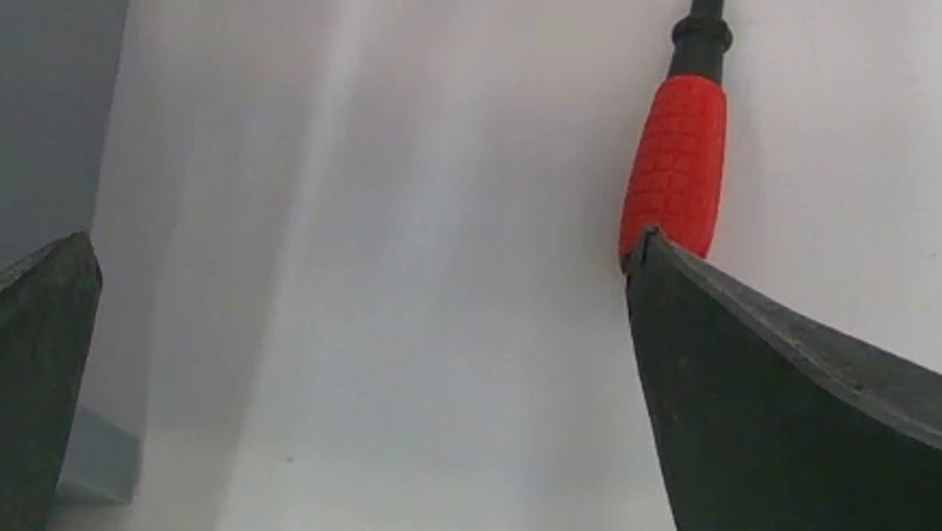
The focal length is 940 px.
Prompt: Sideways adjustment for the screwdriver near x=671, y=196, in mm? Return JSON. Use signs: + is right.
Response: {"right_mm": 75}

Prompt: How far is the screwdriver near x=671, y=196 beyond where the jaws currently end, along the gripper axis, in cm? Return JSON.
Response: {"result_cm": 5}

